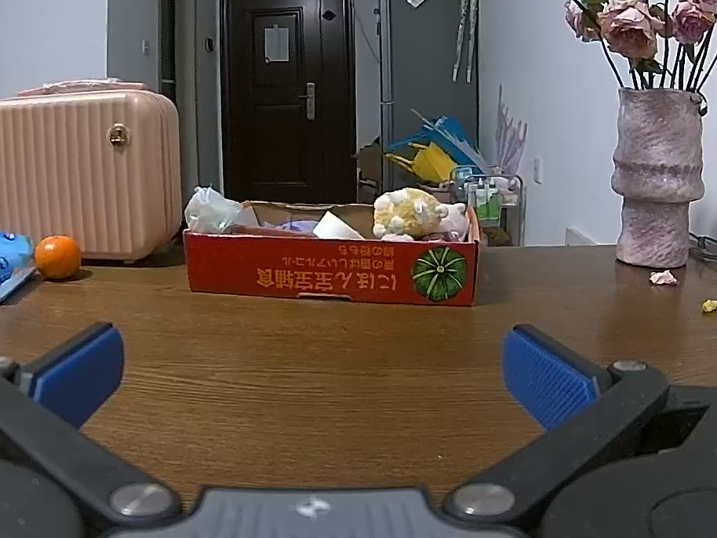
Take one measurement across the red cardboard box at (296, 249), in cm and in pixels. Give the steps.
True span ≈ 32.6 cm
Edges: (184, 244), (478, 258)
Span in the image = √((478 − 184)² + (258 − 244)²) = 294 px
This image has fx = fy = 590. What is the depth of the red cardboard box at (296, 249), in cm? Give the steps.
Distance from the camera = focal length × true span ÷ span in the image = 590 × 32.6 ÷ 294 = 65.4 cm
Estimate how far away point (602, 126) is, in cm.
141.2
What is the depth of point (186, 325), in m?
0.564
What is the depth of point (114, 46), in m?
2.981
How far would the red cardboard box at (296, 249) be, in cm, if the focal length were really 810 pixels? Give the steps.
Distance from the camera = focal length × true span ÷ span in the image = 810 × 32.6 ÷ 294 = 89.8 cm
